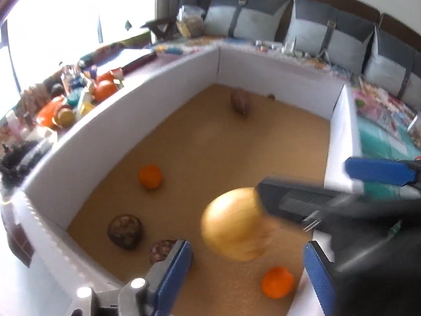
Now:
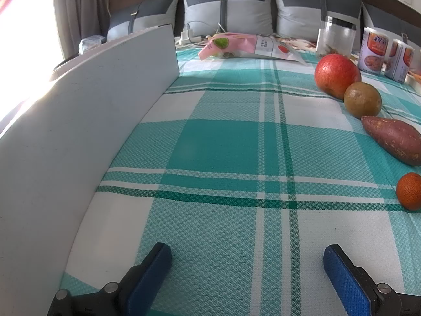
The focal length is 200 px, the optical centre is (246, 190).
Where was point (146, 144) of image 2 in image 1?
hidden
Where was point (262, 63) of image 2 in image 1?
[380, 132]
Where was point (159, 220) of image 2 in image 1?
hidden
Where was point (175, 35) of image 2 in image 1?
[276, 39]
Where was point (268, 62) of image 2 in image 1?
[383, 132]
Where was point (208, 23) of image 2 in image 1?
[310, 42]
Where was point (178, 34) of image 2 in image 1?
[280, 41]
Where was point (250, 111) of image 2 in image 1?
hidden
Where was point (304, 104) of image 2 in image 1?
hidden
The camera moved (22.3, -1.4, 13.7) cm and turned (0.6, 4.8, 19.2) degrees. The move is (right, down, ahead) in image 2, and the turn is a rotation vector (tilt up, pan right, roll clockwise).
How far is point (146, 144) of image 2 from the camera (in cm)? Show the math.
In image 1: hidden, so can't triangulate
Depth by eye ≈ 17.6 cm
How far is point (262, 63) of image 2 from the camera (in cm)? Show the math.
In image 1: (380, 132)
Lens distortion: too large to triangulate
Depth by eye ≈ 32.3 cm
